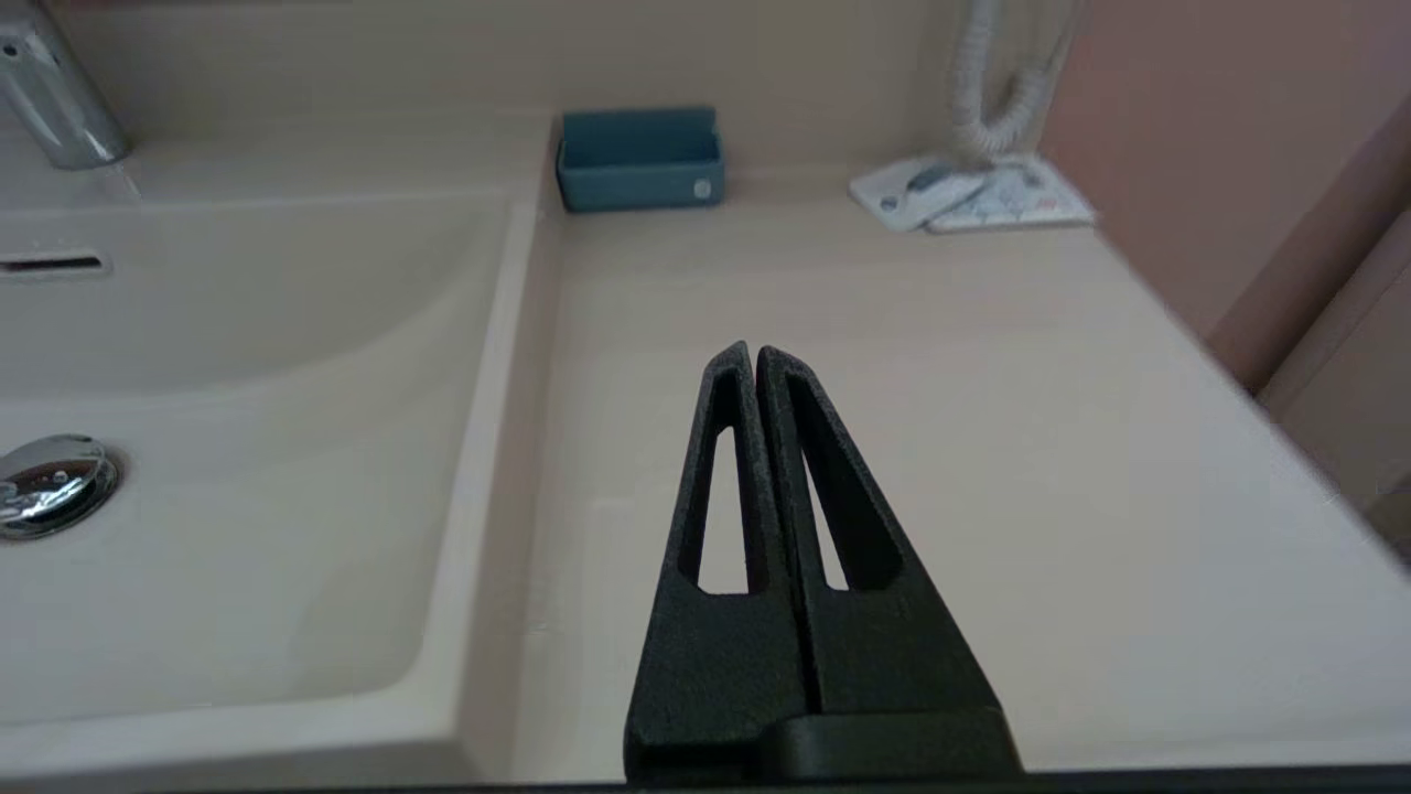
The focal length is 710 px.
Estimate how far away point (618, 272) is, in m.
0.466
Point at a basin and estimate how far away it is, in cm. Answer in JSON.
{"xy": [219, 441], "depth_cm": 43.1}
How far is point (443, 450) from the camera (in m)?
0.389
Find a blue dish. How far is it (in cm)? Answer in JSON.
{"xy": [641, 160], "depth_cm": 52.6}
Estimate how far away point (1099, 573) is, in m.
0.312
